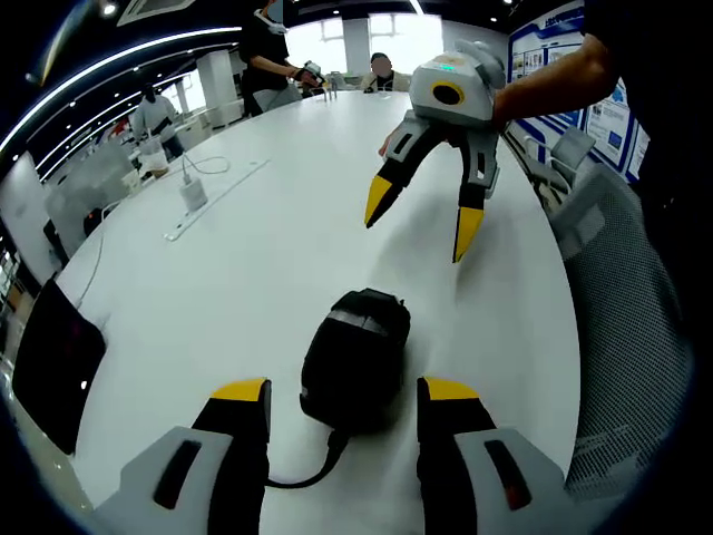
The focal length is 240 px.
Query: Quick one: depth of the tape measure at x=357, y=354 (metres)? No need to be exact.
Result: 0.10 metres.
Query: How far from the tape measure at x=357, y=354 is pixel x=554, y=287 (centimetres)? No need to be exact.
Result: 28 centimetres.
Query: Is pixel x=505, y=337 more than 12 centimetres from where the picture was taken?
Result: Yes.
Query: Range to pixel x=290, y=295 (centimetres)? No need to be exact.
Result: 23 centimetres.
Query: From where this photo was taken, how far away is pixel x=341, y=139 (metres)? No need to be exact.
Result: 0.55 metres.
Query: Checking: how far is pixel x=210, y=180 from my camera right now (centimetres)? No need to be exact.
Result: 47 centimetres.
